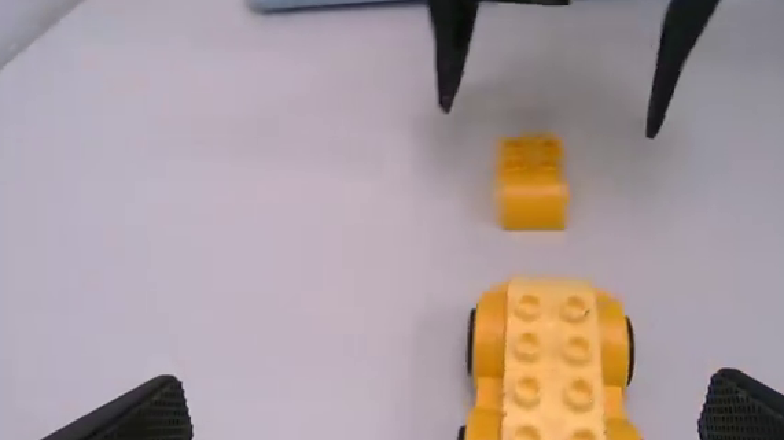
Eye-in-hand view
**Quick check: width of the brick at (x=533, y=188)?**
34 millimeters

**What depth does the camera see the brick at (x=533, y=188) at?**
256 millimeters

